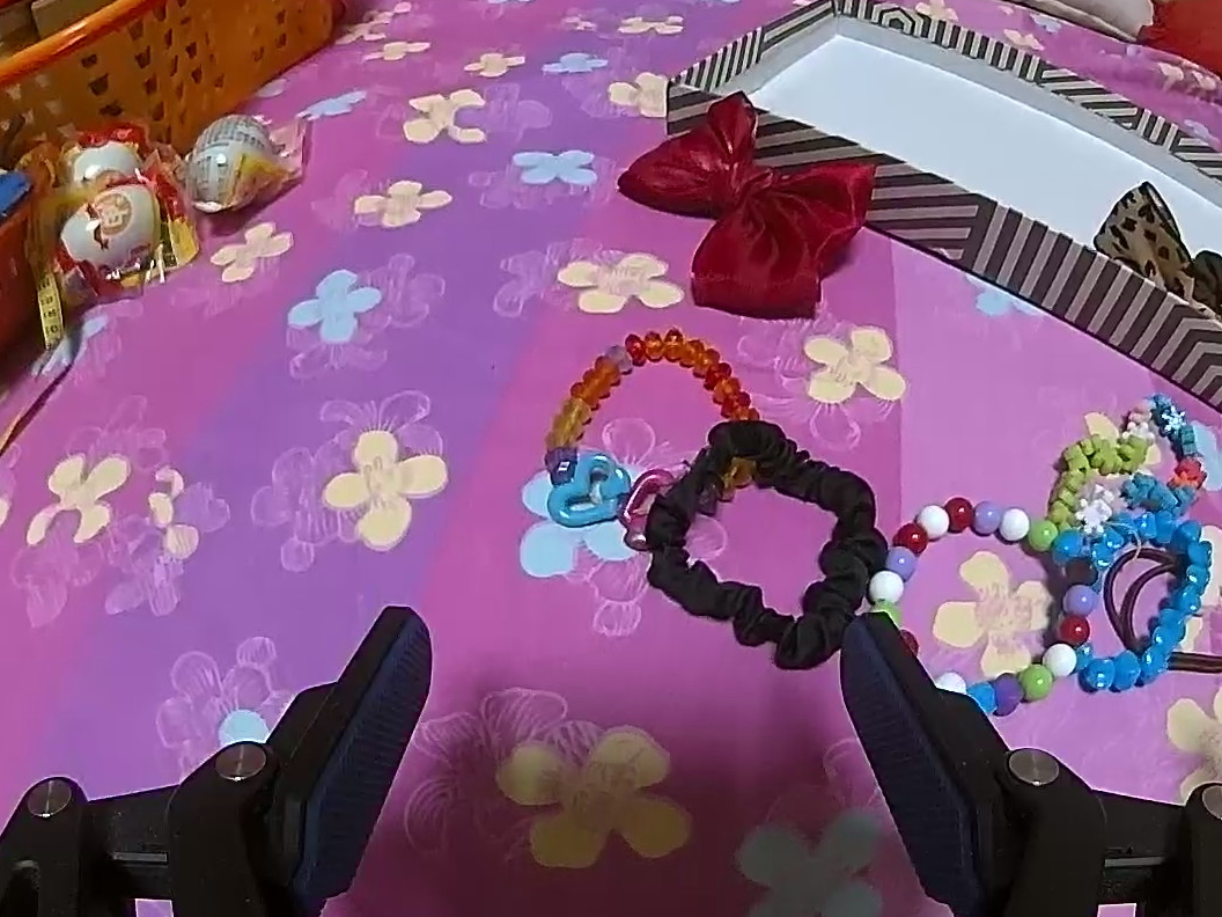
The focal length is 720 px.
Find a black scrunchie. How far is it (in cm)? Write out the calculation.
Pixel: (787, 469)
Endpoints: (674, 484), (865, 600)
Size in pixels = √((865 − 674)² + (600 − 484)²) = 223 px
Actual size ≈ 5.9 cm
Distance = focal length × actual size / size in pixels = 720 × 5.9 / 223 = 19.0 cm
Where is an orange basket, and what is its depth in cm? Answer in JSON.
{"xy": [169, 56], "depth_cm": 29.7}
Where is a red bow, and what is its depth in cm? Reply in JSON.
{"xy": [780, 224], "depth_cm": 25.2}
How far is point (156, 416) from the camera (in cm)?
22.4
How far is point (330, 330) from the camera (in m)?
0.248
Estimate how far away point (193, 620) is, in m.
0.177
